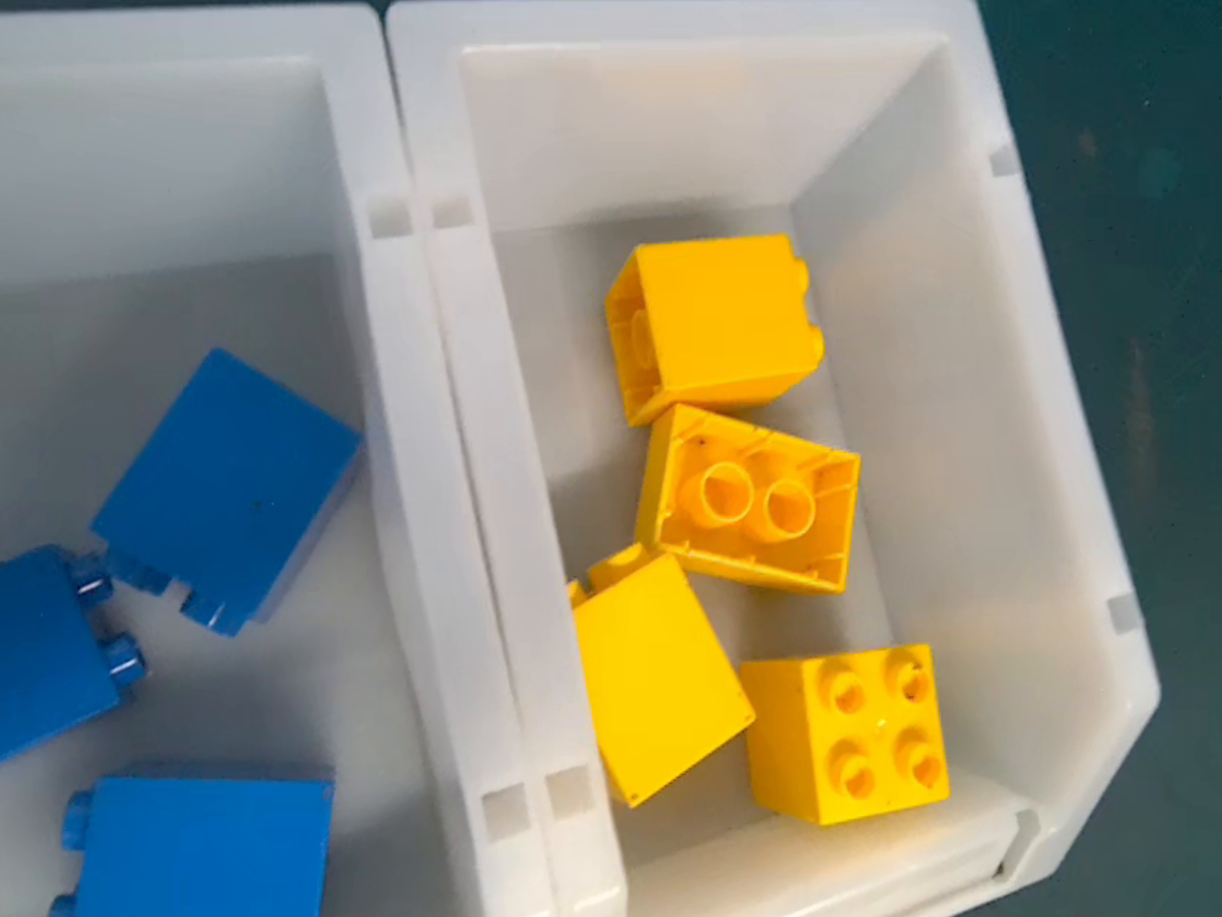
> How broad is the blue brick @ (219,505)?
3.3 cm.
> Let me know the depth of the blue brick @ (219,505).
17.8 cm.
